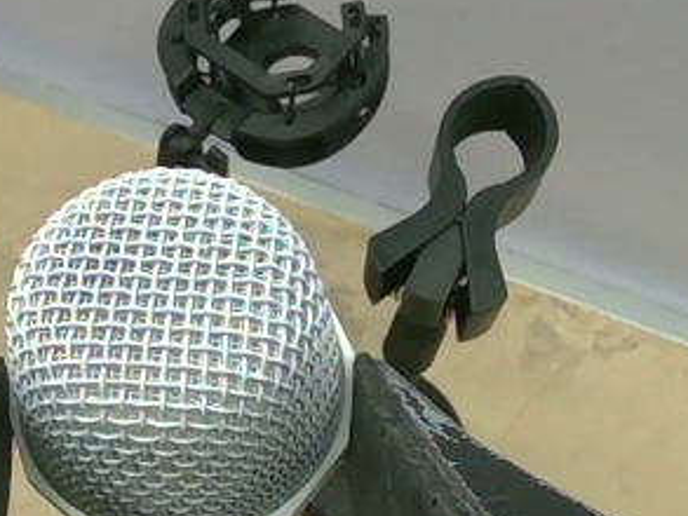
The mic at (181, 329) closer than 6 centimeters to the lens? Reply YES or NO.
NO
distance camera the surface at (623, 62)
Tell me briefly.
Somewhere near 56.4 centimeters.
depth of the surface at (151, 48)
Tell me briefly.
66.8 centimeters.
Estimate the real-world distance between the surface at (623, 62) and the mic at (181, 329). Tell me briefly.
The distance is about 48.9 centimeters.
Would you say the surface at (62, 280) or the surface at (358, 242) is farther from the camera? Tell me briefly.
The surface at (358, 242), I'd say.
